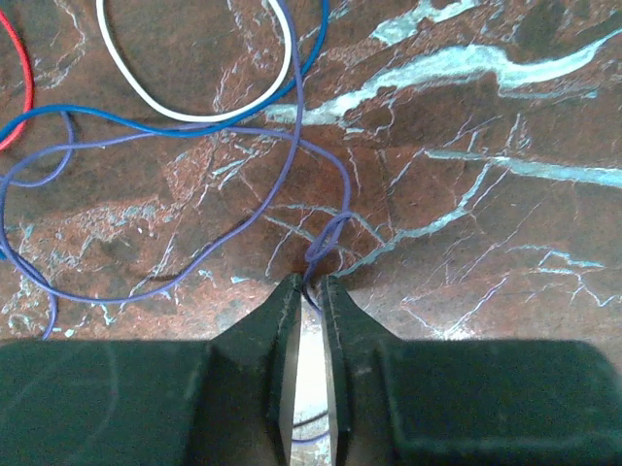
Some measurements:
What's the camera depth reading for the point at (174,98)? Reply in plain English.
From where the picture was taken, the point at (174,98) is about 134 mm away.
So how far away from us is the point at (469,183) in this picture? Reply in plain English.
The distance from the camera to the point at (469,183) comes out to 138 mm.
Is the point at (515,219) or the point at (346,429) the nearer one? Reply in plain English.
Of the point at (515,219) and the point at (346,429), the one in front from the camera's view is the point at (346,429).
In terms of distance from the camera, does the point at (324,362) exceed the point at (446,112)? Answer yes or no.
yes
What's the camera depth reading for the point at (266,196)? Reply in plain English.
From where the picture was taken, the point at (266,196) is about 142 mm away.
Between the point at (469,183) and the point at (174,98), what's the distance? Reply in plain English.
The Euclidean distance from the point at (469,183) to the point at (174,98) measures 110 mm.
Between the point at (515,219) and the point at (266,196), how far is it? Reply in plain English.
From the point at (266,196) to the point at (515,219) it is 93 mm.
